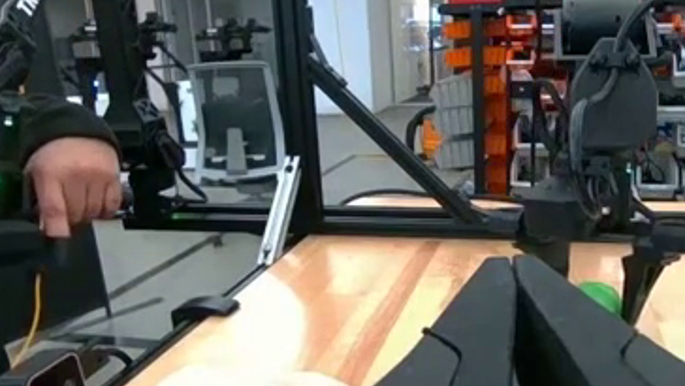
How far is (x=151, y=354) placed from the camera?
54.8 cm

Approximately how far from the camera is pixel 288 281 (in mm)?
681

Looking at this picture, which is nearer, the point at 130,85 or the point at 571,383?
the point at 571,383

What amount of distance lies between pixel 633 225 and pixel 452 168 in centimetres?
234.7

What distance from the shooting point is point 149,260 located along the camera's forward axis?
3.12 meters

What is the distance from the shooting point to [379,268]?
691 millimetres

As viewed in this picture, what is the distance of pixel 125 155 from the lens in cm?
86.9

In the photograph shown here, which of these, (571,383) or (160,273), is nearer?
(571,383)

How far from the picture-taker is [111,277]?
2936 millimetres

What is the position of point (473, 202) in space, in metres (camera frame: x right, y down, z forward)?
(0.179, 0.013, 0.816)

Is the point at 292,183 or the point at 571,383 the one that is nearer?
the point at 571,383

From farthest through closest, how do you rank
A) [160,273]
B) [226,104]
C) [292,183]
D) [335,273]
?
[226,104] → [160,273] → [292,183] → [335,273]

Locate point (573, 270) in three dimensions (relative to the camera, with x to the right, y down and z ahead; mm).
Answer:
(249, 84, 632)

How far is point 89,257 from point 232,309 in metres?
2.15

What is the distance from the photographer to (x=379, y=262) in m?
0.70

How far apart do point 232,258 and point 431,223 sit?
2.45 m

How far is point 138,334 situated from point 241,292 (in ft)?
6.37

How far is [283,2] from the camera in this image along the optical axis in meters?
0.75

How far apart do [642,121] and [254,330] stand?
37.9 cm

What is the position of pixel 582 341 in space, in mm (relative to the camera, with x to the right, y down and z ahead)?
(28, 17, 68)

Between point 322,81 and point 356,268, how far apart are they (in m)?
0.24

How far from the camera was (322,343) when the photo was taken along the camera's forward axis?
1.760 feet

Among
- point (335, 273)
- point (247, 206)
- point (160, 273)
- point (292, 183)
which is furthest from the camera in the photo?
point (160, 273)
